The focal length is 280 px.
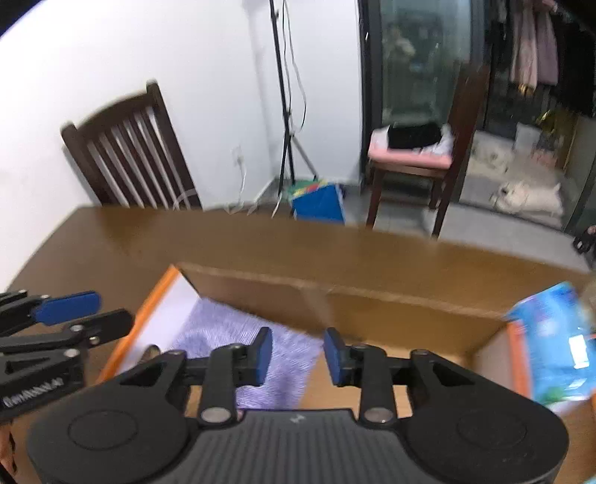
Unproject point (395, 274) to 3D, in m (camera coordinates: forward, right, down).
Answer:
(0.318, 0.115, 0.006)

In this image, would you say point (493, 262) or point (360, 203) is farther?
point (360, 203)

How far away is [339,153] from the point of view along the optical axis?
1.561 metres

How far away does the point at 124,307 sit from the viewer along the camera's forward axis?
12.65 inches

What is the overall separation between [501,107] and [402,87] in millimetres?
1918

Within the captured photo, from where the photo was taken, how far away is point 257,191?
63.96 inches

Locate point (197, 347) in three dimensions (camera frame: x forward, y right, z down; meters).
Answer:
(0.230, -0.090, 0.070)

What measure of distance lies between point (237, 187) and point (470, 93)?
49.06 inches

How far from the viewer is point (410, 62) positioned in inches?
44.68

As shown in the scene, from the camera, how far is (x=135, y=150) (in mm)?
680

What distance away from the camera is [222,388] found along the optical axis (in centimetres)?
6.8

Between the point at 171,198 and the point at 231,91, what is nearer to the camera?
the point at 171,198

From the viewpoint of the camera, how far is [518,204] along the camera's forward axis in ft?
4.723

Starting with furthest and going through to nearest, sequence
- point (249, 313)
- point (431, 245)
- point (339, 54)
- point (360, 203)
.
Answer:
point (360, 203)
point (339, 54)
point (431, 245)
point (249, 313)

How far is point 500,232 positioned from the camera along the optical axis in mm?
1418

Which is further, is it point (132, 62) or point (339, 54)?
point (339, 54)

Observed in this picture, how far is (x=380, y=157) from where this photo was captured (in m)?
1.145

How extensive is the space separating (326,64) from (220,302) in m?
1.436

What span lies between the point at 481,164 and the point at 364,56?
59.72 inches

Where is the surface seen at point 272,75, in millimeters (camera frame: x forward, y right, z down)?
(1292, -153, -1103)

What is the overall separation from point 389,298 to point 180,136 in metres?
1.047

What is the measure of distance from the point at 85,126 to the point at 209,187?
0.727 meters

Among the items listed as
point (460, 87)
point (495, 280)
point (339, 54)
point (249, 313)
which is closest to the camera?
point (249, 313)
